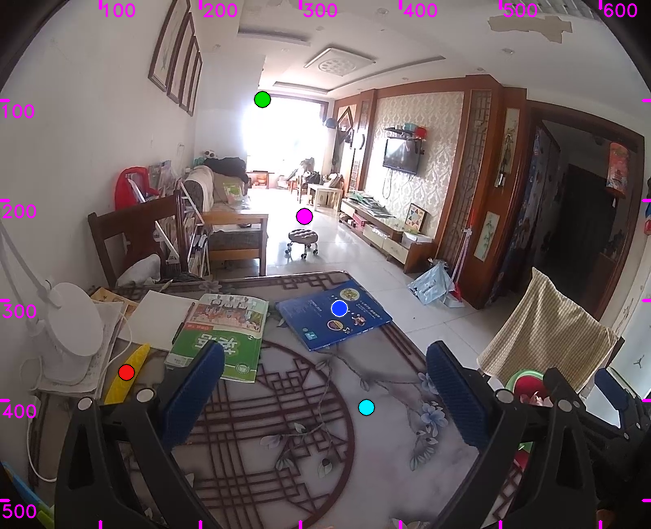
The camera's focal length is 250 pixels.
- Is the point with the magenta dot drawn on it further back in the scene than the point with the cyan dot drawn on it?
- Yes.
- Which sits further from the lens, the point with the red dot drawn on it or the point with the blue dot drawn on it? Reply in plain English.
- The more distant is the point with the blue dot drawn on it.
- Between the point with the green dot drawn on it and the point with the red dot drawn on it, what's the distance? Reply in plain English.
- The distance is about 5291 mm.
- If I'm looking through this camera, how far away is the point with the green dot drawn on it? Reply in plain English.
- 4009 mm from the camera.
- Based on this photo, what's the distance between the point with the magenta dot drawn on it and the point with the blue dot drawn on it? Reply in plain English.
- Close to 3648 mm.
